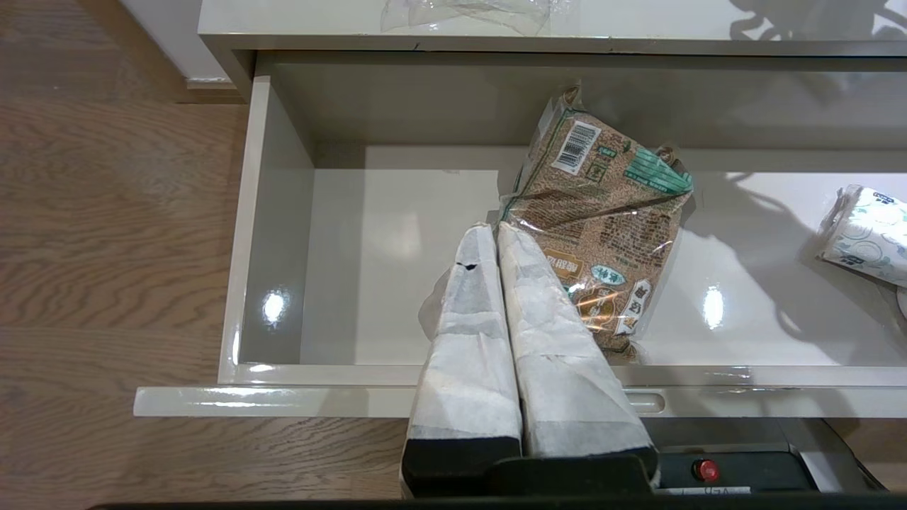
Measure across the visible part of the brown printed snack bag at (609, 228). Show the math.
True span ~ 17.9 cm
Opposite edges: (515, 184), (666, 256)
Span in the image = sqrt((666 - 515)**2 + (256 - 184)**2) = 167 px
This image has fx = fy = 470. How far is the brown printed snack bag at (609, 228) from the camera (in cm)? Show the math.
Distance = focal length * true span / span in the image = 470 * 17.9 / 167 = 50.4 cm
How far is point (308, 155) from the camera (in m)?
0.543
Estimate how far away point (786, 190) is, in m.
0.571
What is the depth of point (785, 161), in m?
0.579
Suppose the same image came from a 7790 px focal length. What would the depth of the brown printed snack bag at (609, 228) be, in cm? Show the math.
Distance = focal length * true span / span in the image = 7790 * 17.9 / 167 = 835.0 cm
